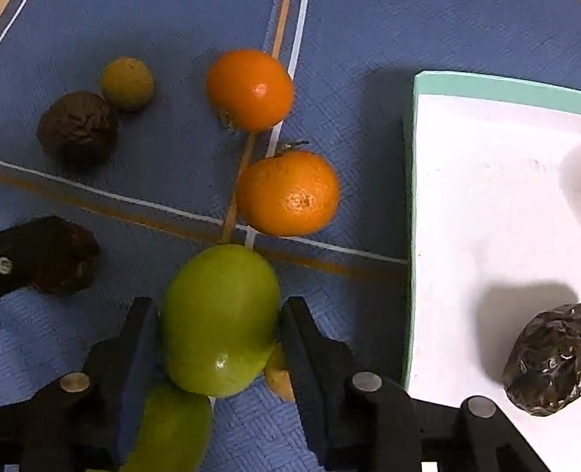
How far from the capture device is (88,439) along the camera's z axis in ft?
0.20

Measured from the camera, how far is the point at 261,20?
0.590ft

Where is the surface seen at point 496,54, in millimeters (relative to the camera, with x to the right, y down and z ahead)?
(112, -89, 170)

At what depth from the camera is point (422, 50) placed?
17.2 centimetres

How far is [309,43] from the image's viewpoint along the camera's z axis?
17.6 cm

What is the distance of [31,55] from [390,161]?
0.21 meters

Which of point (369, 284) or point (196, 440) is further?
point (369, 284)

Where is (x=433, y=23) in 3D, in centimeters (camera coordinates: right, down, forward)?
(8.0, -10.7, 17.6)

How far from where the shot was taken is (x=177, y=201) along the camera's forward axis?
15.8 centimetres

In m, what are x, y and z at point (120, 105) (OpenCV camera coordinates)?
(-0.076, -0.060, 0.161)

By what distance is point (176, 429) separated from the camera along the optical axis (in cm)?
11.2

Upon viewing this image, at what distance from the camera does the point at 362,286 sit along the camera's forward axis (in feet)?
0.49

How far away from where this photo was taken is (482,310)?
142 mm

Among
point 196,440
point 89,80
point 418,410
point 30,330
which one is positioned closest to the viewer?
point 418,410

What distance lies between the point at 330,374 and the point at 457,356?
0.08 m

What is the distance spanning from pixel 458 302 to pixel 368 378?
0.08 metres

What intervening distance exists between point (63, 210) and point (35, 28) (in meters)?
0.14

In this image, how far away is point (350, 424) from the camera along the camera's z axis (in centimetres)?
7.4

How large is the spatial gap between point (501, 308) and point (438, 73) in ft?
0.31

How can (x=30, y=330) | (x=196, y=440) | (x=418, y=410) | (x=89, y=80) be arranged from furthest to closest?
(x=89, y=80)
(x=30, y=330)
(x=196, y=440)
(x=418, y=410)

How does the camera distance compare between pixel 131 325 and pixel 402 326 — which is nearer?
pixel 131 325

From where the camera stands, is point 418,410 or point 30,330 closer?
point 418,410

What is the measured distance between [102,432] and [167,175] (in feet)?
0.39
